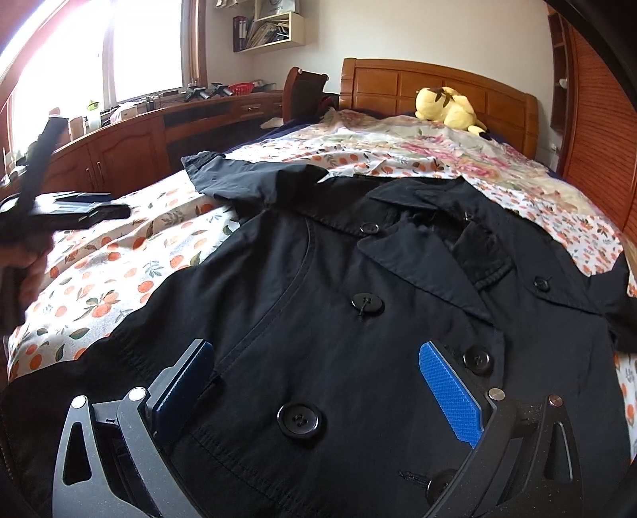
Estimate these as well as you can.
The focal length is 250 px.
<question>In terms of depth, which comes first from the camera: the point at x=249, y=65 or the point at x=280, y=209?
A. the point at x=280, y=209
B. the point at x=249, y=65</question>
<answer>A.</answer>
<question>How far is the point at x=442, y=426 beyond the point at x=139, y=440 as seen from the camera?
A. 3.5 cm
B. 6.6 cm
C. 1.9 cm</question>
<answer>B.</answer>
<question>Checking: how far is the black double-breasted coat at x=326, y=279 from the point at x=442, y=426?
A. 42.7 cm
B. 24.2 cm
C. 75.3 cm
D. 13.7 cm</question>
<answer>D.</answer>
